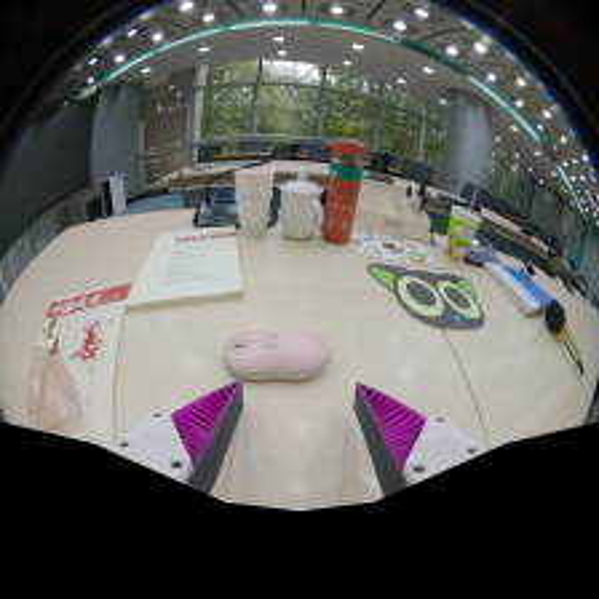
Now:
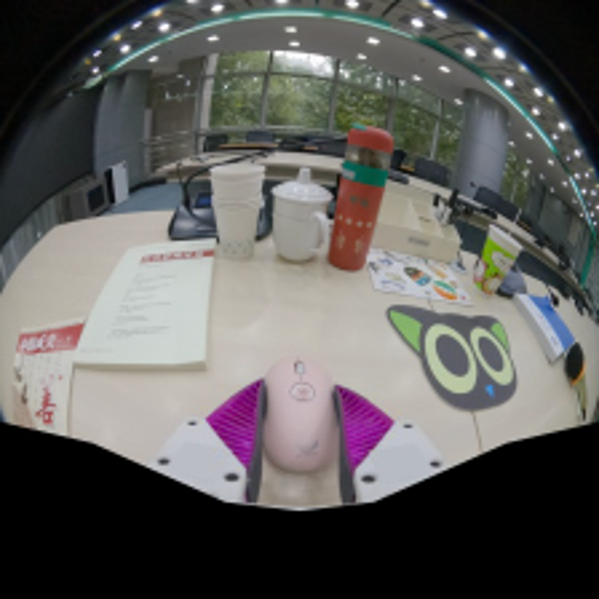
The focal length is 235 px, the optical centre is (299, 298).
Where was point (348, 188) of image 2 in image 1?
[334, 183]
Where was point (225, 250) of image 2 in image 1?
[245, 232]
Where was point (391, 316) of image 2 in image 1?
[370, 269]
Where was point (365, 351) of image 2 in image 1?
[352, 288]
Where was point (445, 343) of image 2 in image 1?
[414, 287]
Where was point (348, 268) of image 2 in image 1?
[338, 242]
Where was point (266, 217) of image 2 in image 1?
[272, 212]
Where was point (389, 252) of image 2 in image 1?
[370, 233]
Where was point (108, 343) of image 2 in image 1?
[161, 289]
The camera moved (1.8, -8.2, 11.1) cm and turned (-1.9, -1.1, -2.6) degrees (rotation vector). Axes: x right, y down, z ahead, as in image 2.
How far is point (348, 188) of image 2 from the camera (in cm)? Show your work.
Match in image 1: (334, 183)
Lens distortion: too large to triangulate
Estimated depth ≈ 29.0 cm
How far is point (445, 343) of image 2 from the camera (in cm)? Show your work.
Match in image 1: (414, 287)
Lens distortion: too large to triangulate
Estimated depth ≈ 25.9 cm
